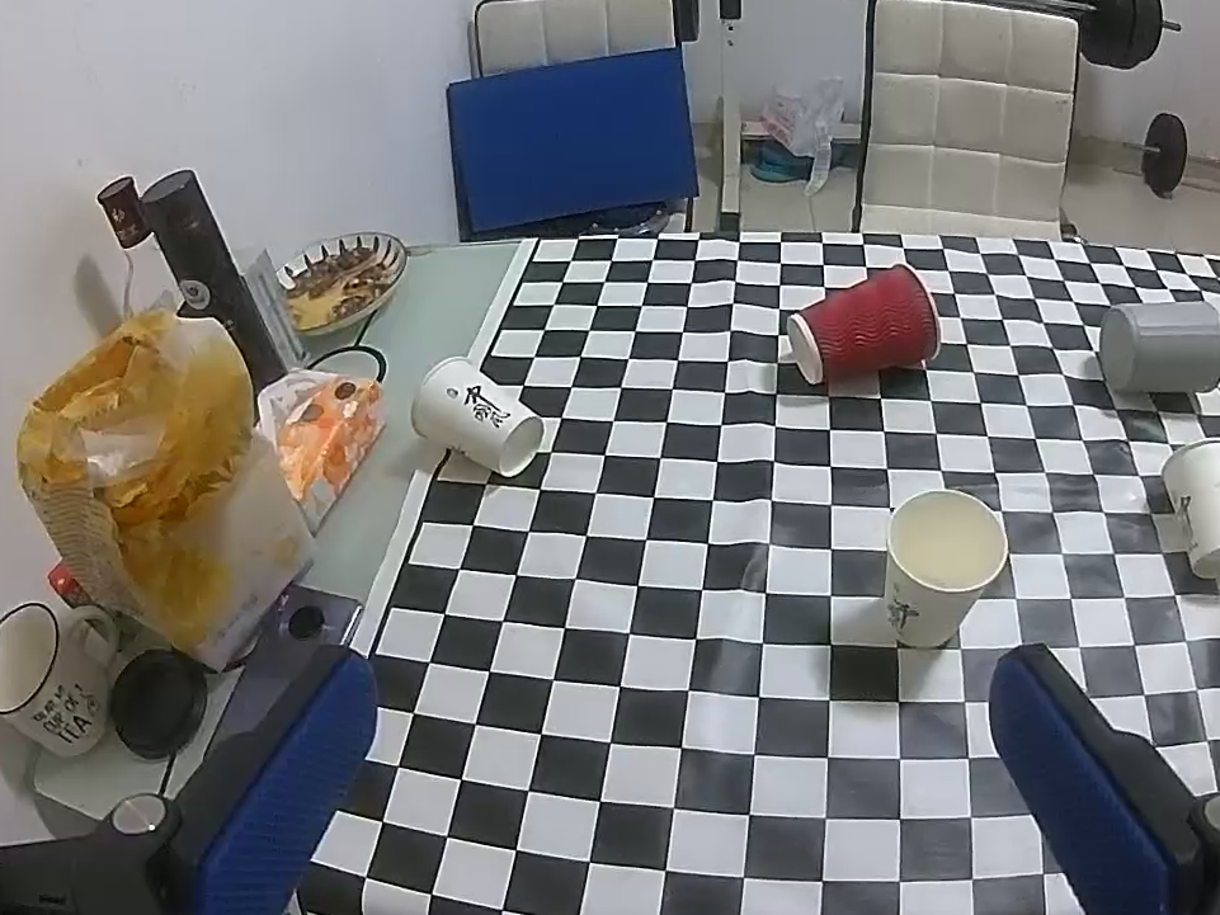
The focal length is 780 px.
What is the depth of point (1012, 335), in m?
0.690
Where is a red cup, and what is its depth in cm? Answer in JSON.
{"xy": [865, 321], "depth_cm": 61.5}
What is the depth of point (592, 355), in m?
0.704
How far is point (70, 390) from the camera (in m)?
0.345
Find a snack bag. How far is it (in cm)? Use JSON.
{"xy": [154, 479], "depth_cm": 34.0}
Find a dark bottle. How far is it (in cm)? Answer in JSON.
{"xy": [215, 273], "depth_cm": 54.1}
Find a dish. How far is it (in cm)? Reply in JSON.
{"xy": [343, 300], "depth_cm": 77.6}
